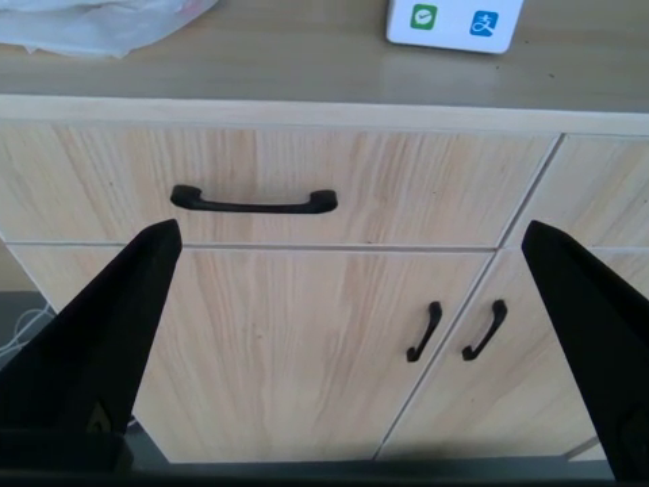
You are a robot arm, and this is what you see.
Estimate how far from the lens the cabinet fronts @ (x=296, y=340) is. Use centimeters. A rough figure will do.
54cm or so.
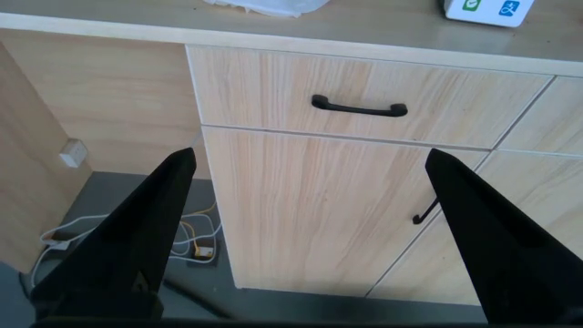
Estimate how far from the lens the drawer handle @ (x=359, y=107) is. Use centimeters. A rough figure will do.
40cm or so.
